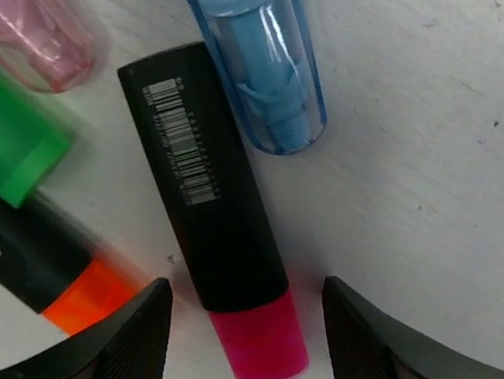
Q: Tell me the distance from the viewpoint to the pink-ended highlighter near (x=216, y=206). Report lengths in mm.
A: around 124mm
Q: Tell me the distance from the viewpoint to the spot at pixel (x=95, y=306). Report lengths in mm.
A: around 140mm
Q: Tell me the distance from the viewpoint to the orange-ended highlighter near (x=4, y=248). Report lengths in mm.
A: around 133mm
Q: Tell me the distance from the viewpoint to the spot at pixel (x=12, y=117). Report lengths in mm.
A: around 119mm
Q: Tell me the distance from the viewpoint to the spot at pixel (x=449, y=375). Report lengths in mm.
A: around 66mm
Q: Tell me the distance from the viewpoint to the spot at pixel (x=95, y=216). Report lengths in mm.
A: around 144mm
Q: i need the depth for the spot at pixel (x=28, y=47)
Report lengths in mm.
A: around 113mm
